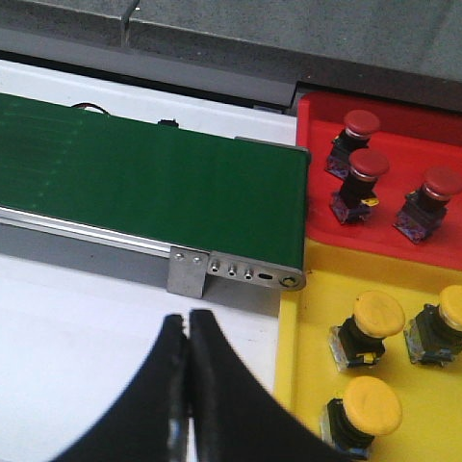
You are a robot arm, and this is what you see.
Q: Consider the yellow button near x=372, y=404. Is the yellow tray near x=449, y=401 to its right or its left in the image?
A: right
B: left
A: A
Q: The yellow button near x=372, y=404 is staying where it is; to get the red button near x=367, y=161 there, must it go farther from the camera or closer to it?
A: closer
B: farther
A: A
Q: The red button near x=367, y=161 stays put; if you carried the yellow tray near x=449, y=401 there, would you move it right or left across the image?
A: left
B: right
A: A
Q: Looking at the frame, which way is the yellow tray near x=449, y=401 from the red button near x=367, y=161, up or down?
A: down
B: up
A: A
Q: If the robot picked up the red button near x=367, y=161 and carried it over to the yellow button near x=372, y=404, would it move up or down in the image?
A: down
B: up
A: A
